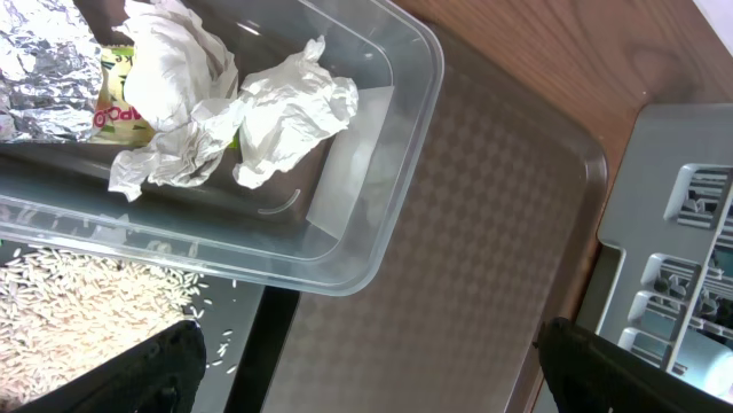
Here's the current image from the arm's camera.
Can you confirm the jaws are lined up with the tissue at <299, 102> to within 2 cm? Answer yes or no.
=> No
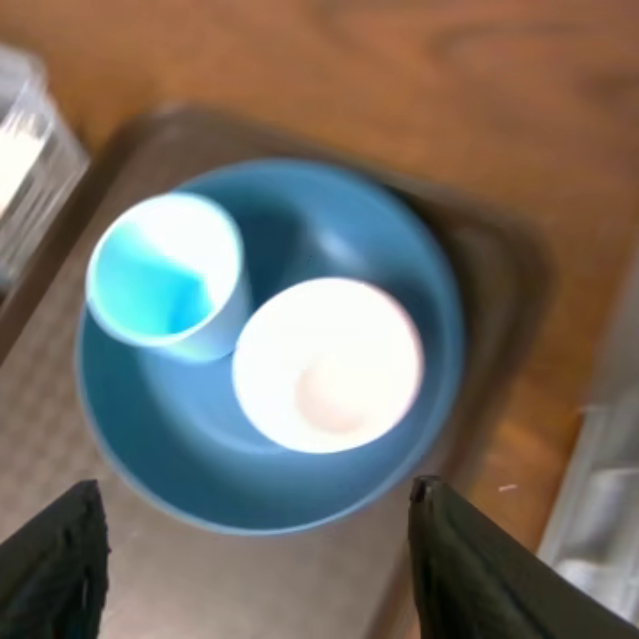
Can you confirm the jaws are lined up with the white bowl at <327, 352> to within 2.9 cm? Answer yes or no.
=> No
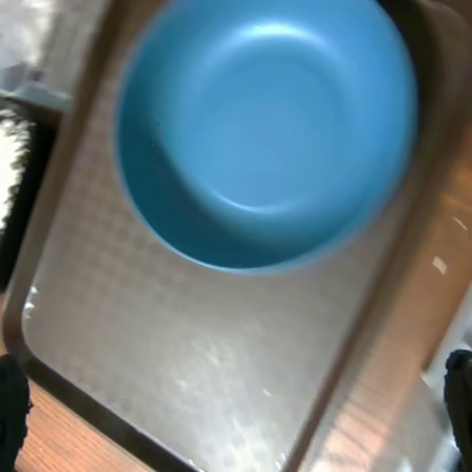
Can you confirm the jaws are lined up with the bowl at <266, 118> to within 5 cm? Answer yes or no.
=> Yes
